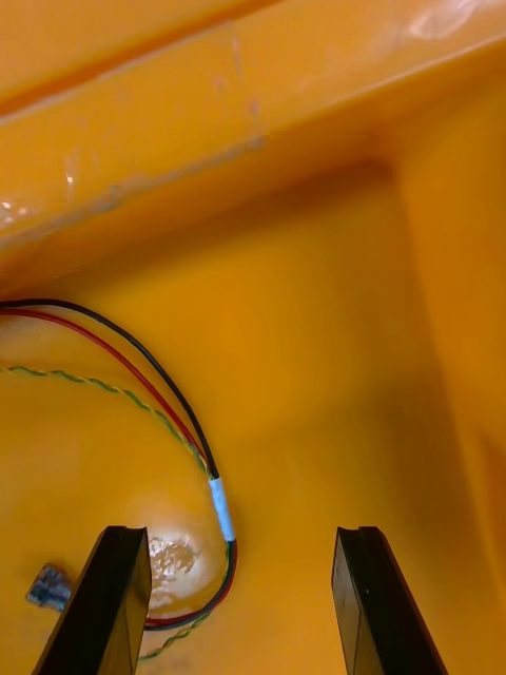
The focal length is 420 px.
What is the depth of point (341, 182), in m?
0.119
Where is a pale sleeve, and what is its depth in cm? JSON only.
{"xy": [221, 508], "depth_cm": 14.1}
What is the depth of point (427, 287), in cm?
12.6
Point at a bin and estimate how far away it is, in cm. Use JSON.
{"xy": [316, 316], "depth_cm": 12.9}
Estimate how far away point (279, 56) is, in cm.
5.5
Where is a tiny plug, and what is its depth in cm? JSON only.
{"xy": [50, 587], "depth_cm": 14.8}
